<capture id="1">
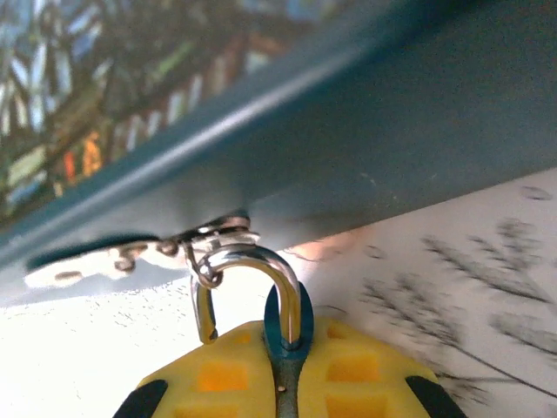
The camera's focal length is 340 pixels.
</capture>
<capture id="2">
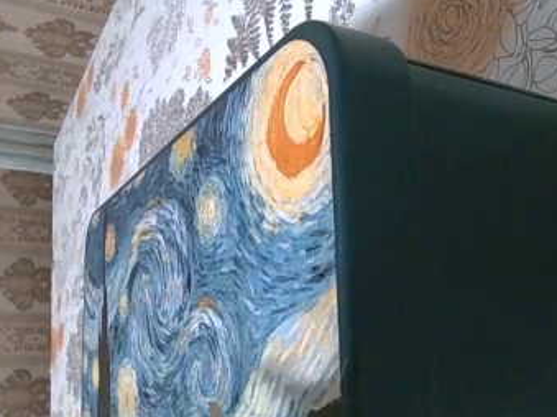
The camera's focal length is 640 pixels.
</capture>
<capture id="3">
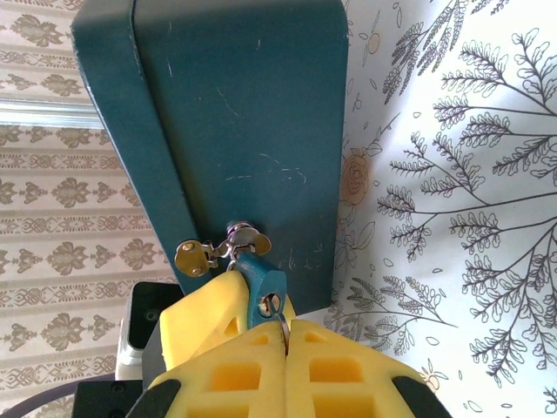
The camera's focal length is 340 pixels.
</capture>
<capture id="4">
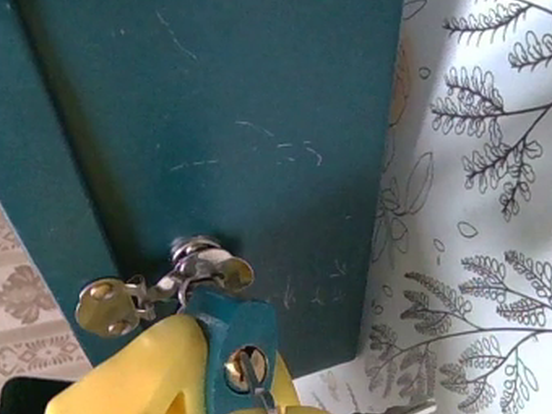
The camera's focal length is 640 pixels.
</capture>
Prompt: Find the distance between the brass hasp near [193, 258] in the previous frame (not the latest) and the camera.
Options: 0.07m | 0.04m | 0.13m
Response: 0.13m

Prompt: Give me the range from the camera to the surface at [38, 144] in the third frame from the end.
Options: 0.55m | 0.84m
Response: 0.84m

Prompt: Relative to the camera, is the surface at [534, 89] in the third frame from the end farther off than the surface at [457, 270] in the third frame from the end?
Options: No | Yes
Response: Yes

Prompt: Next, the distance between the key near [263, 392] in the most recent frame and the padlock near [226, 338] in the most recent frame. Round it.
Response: 0.01m

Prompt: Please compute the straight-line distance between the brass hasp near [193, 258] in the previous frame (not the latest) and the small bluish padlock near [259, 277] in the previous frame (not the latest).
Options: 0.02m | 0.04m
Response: 0.04m

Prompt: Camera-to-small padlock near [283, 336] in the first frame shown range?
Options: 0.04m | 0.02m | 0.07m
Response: 0.07m

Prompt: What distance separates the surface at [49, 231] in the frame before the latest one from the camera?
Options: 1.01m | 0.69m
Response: 0.69m

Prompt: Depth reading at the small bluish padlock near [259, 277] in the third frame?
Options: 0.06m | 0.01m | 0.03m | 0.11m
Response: 0.11m

